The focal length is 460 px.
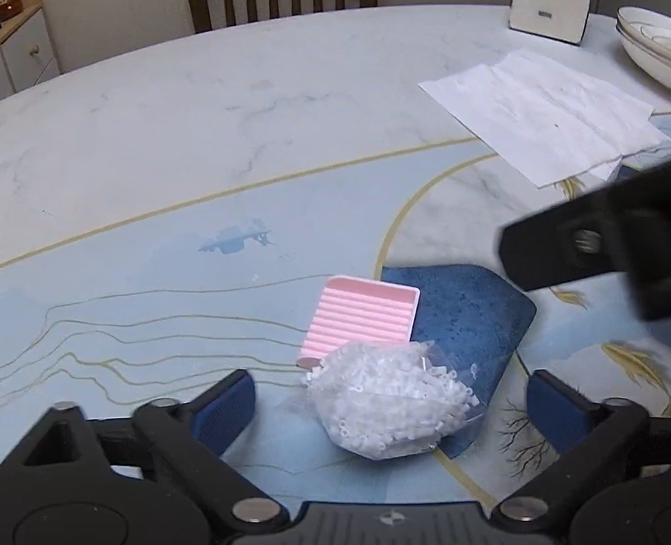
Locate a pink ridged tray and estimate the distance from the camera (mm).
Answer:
[362, 314], 194 mm

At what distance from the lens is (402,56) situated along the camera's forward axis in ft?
1.243

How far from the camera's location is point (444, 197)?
24.5 cm

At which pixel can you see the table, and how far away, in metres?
(151, 134), 0.312 metres

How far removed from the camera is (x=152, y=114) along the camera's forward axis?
0.334m

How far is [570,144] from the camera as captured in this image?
10.85 inches

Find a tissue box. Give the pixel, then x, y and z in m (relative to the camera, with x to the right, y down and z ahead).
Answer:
[549,2], at (0.224, -0.297, 0.395)

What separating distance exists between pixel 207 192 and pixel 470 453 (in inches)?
7.83

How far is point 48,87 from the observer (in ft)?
1.358

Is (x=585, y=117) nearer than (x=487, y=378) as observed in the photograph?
No

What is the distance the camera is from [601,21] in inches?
19.50

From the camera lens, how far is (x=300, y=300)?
20.5 centimetres

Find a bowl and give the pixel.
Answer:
(665, 42)

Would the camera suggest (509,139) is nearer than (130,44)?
Yes

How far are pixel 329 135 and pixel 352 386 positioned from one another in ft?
0.648

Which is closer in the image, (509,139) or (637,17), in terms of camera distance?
(509,139)

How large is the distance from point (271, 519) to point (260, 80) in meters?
0.359

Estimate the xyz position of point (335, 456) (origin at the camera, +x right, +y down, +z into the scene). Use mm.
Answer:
(-1, 66, 156)

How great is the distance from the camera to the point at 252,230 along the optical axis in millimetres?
237

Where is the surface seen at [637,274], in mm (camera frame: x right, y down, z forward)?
(52, 1, 67)

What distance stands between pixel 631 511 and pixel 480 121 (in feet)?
0.954
